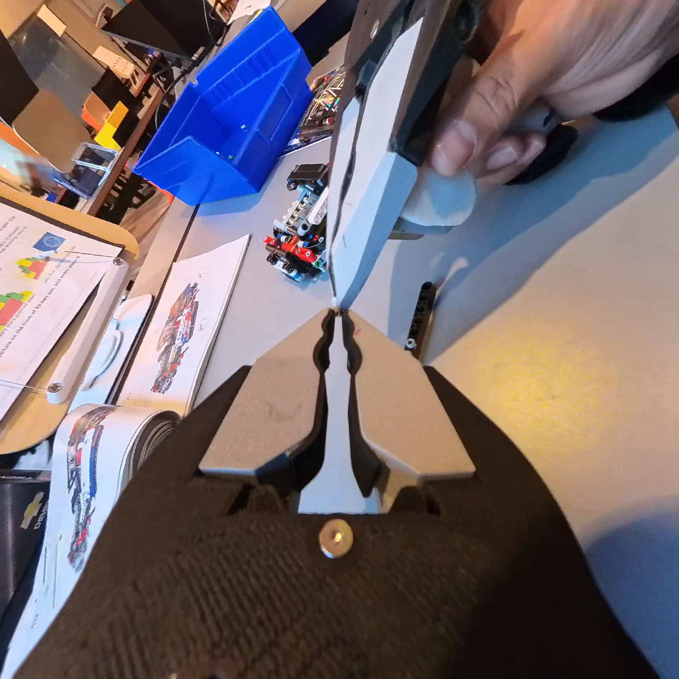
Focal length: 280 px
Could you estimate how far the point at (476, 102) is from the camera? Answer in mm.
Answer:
approx. 105 mm
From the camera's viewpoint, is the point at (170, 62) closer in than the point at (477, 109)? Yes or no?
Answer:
no
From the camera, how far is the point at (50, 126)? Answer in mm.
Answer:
approx. 1383 mm
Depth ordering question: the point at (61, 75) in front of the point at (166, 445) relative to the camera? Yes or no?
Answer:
no
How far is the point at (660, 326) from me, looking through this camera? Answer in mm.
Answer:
approx. 121 mm
